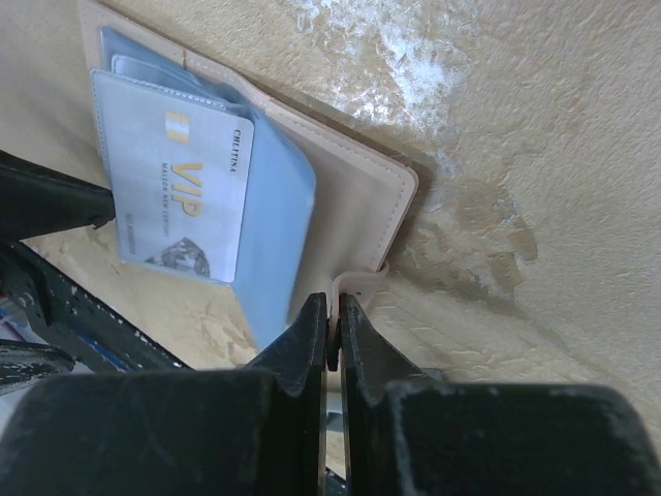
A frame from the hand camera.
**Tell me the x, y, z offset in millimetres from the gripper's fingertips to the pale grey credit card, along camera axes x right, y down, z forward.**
(-59, -57, 0)

